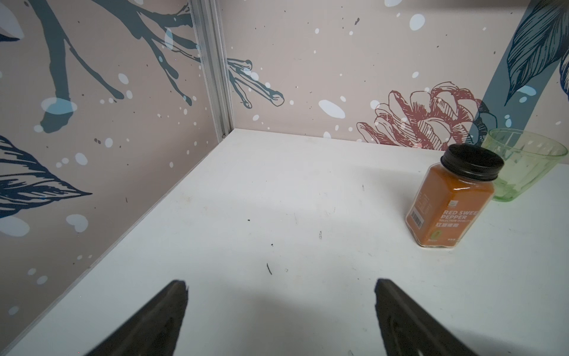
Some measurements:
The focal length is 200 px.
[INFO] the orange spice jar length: 10.9 cm
